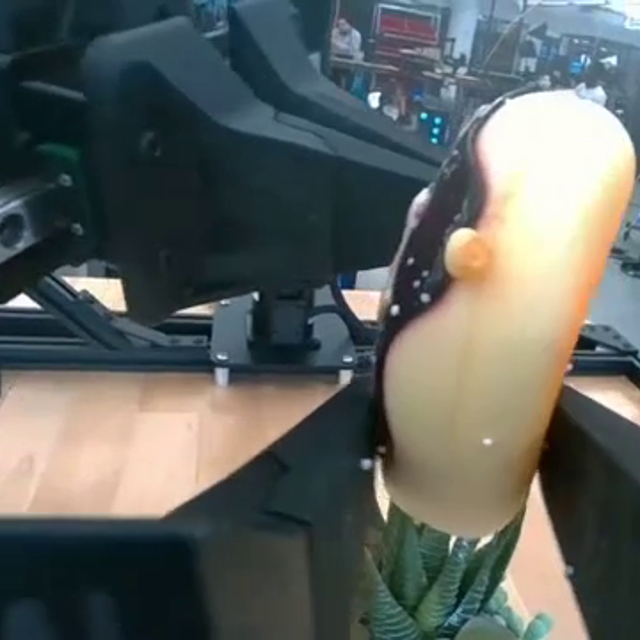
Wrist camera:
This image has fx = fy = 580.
[request] how far ahead of the gripper tips is the plant at (434, 571) along its axis
(in centimeters) A rough figure will do. Tell me briefly.
[reply] Approximately 8 cm.
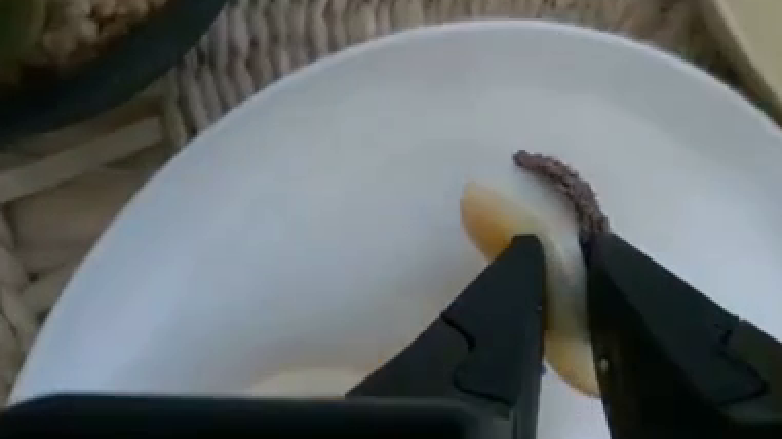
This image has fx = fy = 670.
[request] how far ahead of the gripper tips is the round white plate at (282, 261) along its axis
(in centimeters) A rough figure will do. Tell me briefly.
[reply] Approximately 2 cm.
